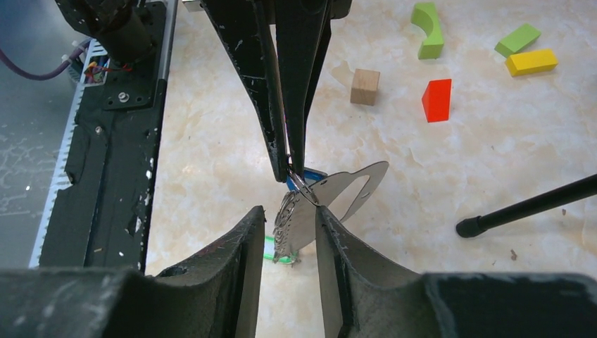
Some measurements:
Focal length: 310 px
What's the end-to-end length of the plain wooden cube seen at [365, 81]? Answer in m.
~0.040 metres
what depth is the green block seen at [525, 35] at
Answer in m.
~0.386 metres
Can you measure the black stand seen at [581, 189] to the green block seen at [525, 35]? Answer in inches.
~10.6 inches
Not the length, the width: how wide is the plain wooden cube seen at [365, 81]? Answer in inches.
~1.1 inches
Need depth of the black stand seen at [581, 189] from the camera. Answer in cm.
~21.6 centimetres
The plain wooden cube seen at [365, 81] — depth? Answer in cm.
~36.0 centimetres
